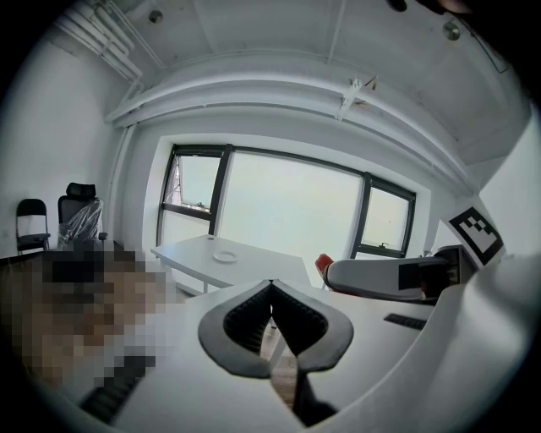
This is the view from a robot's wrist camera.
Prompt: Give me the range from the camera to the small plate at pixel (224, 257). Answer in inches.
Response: 28.2 inches

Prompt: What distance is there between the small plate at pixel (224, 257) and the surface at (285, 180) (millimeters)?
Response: 1022 millimeters

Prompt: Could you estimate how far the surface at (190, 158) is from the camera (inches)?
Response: 61.1 inches

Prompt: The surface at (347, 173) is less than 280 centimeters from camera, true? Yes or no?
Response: yes

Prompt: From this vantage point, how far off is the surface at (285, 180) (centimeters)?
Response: 137.7 centimeters

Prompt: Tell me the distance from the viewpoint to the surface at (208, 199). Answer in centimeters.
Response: 163.7 centimeters

